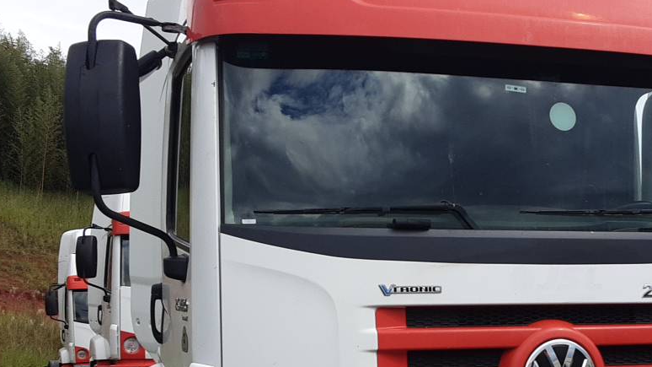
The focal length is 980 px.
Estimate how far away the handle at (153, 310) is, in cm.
410.0
